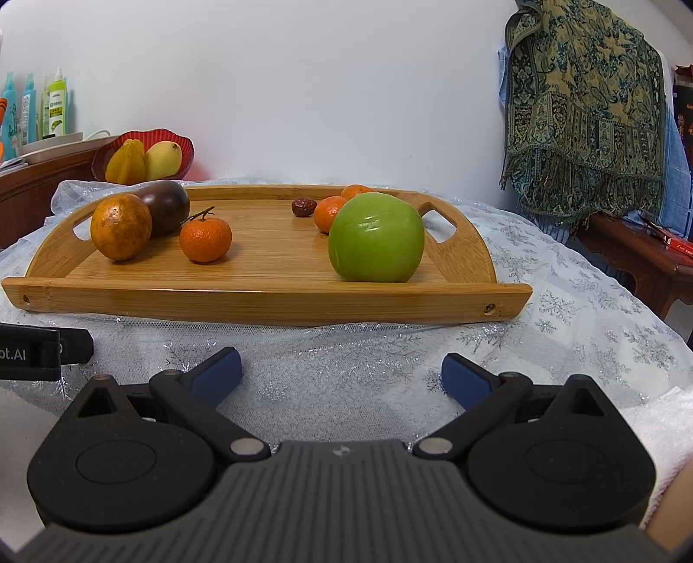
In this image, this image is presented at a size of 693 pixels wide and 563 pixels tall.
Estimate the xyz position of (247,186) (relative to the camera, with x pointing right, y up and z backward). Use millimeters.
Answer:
(-121, 113, -381)

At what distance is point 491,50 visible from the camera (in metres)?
0.57

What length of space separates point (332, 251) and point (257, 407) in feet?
0.33

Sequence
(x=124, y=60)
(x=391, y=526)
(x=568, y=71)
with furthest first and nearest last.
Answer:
(x=124, y=60)
(x=568, y=71)
(x=391, y=526)

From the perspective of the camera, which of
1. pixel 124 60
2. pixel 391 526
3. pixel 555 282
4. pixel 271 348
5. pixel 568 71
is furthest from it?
pixel 124 60

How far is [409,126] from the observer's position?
66.7 cm

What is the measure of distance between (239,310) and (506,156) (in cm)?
71.3

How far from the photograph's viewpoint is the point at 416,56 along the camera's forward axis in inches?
23.25

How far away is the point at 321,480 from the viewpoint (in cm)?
4.7

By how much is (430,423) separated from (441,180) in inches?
27.24

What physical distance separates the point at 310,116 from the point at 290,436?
2.224 feet

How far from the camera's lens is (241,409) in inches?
5.10

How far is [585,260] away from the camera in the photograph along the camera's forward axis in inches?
14.31

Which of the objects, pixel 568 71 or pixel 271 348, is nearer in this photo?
pixel 271 348

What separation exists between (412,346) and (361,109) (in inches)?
24.64

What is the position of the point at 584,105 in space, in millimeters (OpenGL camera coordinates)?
(578, 409, -529)

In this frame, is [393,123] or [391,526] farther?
[393,123]

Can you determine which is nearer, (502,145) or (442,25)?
(442,25)

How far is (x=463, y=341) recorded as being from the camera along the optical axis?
0.587 feet

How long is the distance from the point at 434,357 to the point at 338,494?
0.13 metres

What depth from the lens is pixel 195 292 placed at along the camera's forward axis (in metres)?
0.16

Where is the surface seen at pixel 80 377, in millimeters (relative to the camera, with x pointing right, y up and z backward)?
(-138, -53, -121)

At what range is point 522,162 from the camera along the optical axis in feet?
1.90
